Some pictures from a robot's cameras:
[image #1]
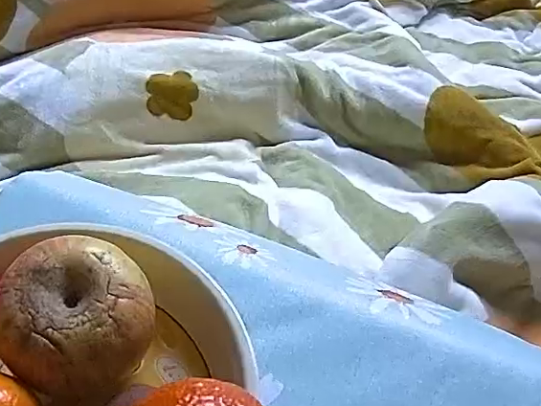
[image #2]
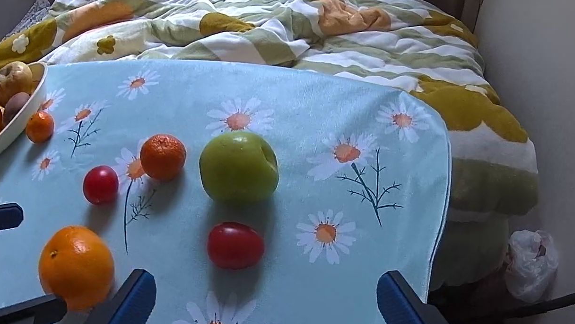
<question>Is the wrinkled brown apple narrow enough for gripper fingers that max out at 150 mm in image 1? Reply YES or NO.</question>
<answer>YES</answer>
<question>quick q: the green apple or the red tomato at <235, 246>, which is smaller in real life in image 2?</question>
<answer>the red tomato</answer>
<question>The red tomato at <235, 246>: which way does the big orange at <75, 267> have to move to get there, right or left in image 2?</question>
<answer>right</answer>
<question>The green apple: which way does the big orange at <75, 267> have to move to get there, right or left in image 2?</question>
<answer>right</answer>
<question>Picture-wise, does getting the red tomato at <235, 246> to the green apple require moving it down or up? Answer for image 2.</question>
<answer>up</answer>
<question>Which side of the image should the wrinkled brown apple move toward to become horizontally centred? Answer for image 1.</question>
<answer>right</answer>
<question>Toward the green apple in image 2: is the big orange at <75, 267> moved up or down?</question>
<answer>up</answer>
